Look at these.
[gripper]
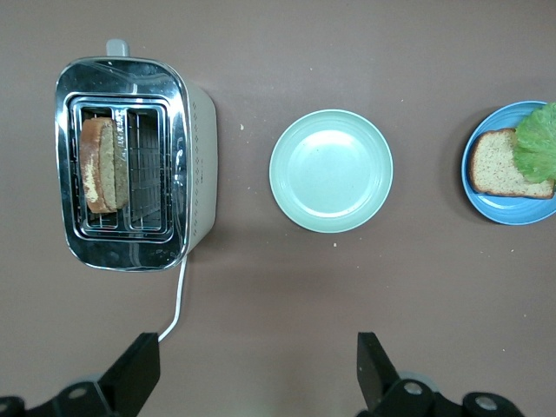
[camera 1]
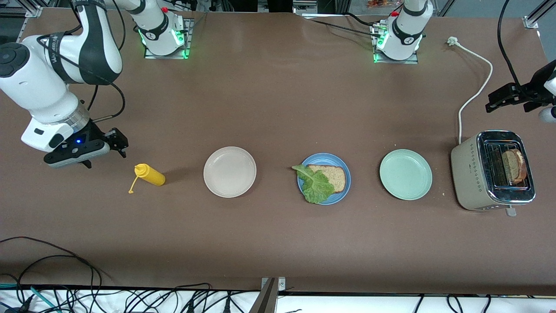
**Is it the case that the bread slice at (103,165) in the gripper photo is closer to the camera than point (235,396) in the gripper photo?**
Yes

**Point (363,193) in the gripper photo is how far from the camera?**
Around 562 mm

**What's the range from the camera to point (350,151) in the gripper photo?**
Around 551 mm

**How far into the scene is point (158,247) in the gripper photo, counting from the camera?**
Around 404 mm

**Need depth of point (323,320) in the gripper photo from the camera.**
Around 615 mm

